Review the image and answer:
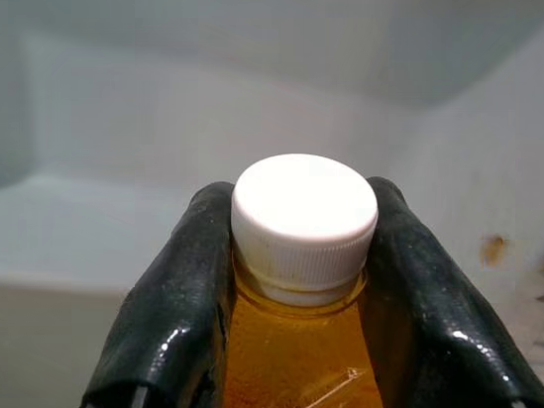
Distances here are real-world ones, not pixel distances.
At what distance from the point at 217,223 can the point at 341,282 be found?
25mm

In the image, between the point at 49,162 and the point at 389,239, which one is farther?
the point at 49,162

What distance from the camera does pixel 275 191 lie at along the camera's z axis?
7.6 cm

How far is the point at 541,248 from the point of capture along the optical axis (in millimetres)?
177

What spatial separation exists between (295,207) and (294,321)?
0.023 meters

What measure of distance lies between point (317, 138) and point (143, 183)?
0.108 meters

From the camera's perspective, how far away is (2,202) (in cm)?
20.8

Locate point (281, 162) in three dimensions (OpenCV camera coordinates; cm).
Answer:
(0.2, -0.9, 8.4)

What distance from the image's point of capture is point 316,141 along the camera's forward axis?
0.235 m

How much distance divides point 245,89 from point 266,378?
0.530 ft

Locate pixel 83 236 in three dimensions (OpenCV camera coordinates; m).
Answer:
(-0.097, 0.017, 0.202)

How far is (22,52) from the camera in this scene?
195 mm

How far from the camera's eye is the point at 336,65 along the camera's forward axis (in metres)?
0.212

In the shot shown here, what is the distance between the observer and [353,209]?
0.240ft

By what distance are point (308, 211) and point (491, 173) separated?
6.16 inches

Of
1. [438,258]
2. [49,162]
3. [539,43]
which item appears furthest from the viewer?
[49,162]

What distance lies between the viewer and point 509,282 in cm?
19.0

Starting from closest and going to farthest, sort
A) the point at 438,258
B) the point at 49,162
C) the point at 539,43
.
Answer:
the point at 438,258 → the point at 539,43 → the point at 49,162

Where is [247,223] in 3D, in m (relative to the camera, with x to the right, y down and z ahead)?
(-0.004, 0.003, 0.070)

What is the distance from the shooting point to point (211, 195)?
0.261ft

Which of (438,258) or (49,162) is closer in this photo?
(438,258)

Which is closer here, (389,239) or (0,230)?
(389,239)

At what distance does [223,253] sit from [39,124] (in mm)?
200
